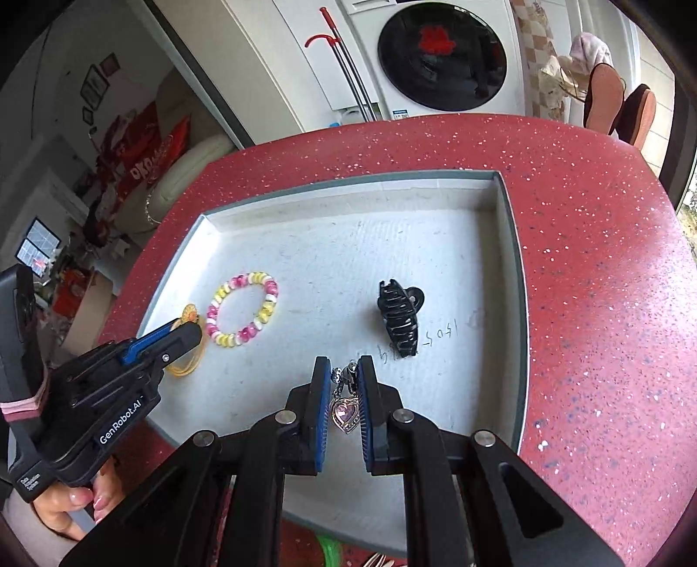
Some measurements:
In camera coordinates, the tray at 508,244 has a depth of 126 mm.
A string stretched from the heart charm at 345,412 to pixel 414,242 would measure 117 mm.
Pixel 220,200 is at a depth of 344 mm.
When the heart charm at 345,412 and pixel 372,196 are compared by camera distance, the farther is pixel 372,196.
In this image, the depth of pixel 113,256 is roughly 2317 mm.
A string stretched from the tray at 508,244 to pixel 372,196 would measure 106 mm.
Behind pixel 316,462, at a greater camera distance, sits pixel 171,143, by 1004 mm.
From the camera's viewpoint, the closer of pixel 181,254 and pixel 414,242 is pixel 414,242.
